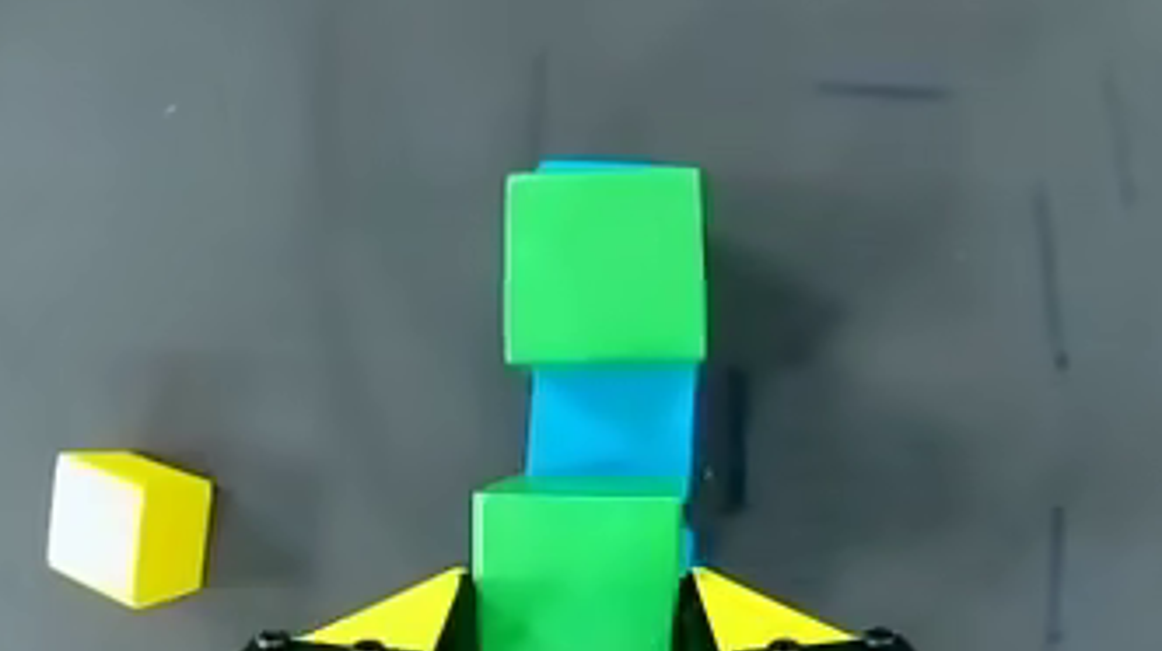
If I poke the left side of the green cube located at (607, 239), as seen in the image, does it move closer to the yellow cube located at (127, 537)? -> no
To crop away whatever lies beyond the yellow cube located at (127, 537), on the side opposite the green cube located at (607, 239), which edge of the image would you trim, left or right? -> left
